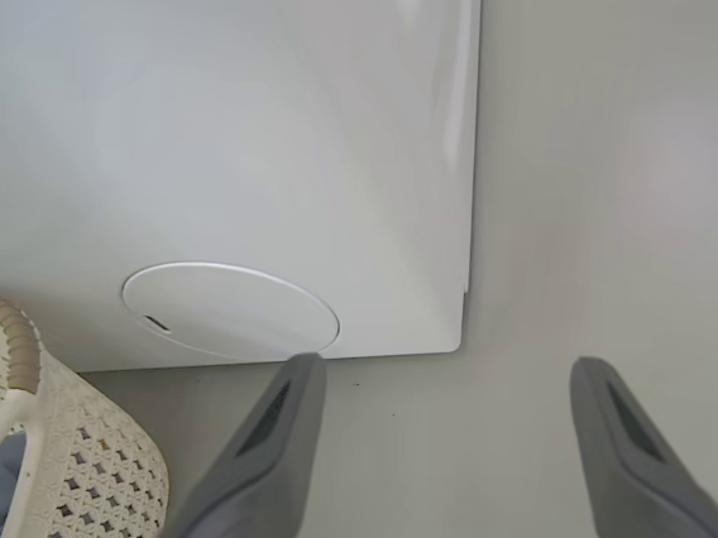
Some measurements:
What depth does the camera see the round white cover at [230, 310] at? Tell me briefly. Around 314 mm.
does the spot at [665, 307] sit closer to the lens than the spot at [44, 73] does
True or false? false
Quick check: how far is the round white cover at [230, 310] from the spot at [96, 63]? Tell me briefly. Roughly 149 mm.
